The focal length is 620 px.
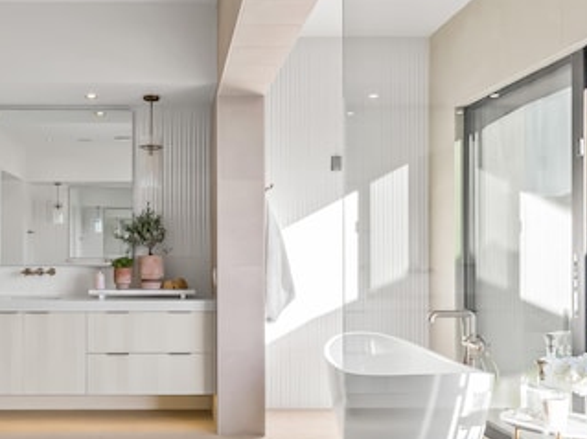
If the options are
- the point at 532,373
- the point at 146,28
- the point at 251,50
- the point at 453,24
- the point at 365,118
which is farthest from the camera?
the point at 146,28

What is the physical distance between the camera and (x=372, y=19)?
1128 mm

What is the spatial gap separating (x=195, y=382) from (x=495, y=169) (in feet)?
12.2

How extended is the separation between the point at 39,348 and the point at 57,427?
565 mm

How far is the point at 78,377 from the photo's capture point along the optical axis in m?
4.07

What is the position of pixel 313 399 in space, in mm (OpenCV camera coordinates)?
(148, 1397, 4735)

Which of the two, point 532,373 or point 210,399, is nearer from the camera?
point 532,373

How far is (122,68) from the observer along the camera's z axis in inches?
161

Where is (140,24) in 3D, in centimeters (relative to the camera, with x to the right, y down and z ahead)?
(-103, -129, 414)

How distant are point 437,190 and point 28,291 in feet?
14.1

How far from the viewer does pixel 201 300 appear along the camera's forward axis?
168 inches

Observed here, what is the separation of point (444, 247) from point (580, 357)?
0.97 feet

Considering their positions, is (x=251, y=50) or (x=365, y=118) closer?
(x=365, y=118)

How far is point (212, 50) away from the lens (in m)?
4.19

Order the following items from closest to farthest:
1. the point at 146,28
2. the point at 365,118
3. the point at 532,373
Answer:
the point at 532,373, the point at 365,118, the point at 146,28

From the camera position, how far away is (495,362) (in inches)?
30.3

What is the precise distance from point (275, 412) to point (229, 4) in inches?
114

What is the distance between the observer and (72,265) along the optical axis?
15.1 feet

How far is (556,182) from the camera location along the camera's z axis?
2.31 feet

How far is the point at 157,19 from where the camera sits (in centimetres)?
416

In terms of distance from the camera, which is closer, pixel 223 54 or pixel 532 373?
pixel 532 373

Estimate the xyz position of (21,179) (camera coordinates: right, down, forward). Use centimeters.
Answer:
(-210, -31, 459)

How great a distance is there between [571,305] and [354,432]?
0.79 meters
